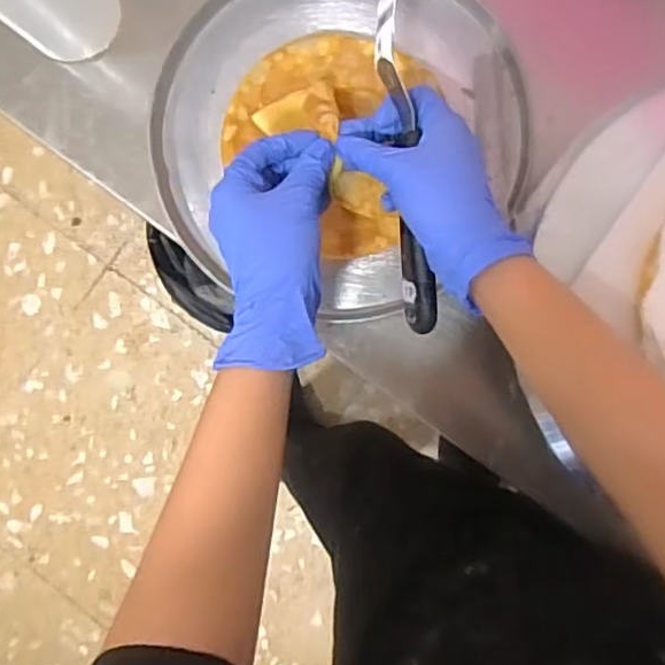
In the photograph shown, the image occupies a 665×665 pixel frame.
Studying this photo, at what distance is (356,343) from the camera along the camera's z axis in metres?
0.547

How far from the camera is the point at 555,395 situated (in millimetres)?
357

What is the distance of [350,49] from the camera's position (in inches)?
20.45

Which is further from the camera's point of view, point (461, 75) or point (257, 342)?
point (461, 75)

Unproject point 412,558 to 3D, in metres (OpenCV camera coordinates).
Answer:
(0.062, 0.164, 0.550)

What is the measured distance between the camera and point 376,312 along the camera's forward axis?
1.800 ft

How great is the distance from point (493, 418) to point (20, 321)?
3.421 ft

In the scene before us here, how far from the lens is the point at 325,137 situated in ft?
1.437

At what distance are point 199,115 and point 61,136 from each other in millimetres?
114

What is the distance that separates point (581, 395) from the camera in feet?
1.144

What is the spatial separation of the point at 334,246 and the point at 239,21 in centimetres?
20.0

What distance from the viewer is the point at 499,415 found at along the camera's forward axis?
0.543 metres

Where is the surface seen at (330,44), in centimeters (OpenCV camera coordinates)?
(-0.1, -21.8, 51.8)

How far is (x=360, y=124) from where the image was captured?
0.439 metres

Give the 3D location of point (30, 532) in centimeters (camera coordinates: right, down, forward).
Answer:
(-52.0, 33.9, 134.1)

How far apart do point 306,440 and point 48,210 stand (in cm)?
74.0

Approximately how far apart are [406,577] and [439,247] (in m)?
0.266

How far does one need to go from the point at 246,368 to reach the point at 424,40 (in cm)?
32.4

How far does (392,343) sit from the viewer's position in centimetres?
54.9
